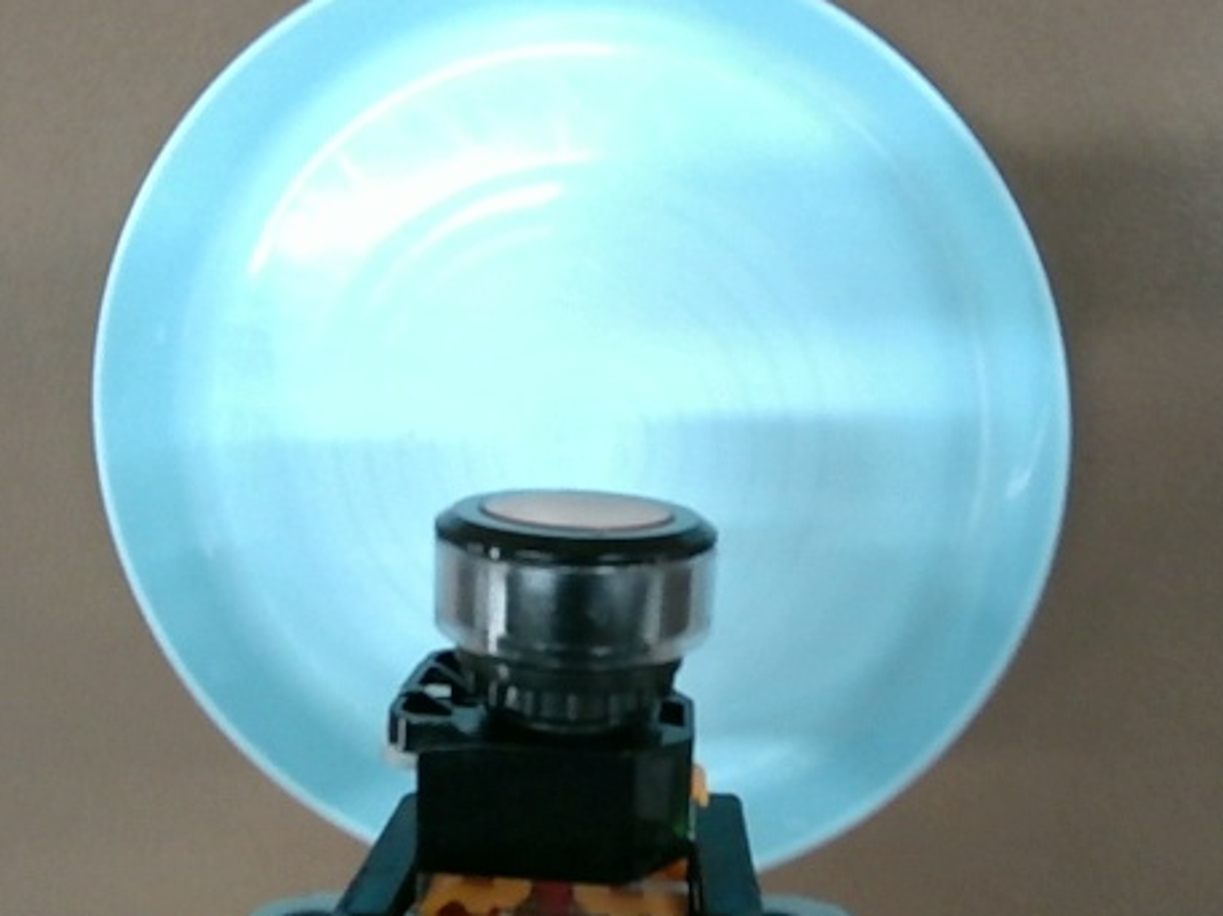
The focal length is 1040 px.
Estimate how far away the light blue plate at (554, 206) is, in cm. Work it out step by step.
Real size ~ 18.3 cm
Edges: (97, 358), (1067, 422)
Apparent size = sqrt((1067 - 97)**2 + (422 - 358)**2) = 972 px
Distance = focal length * real size / apparent size = 1040 * 18.3 / 972 = 19.6 cm
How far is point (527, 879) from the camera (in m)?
0.119
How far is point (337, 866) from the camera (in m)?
0.248
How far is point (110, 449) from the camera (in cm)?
20.3
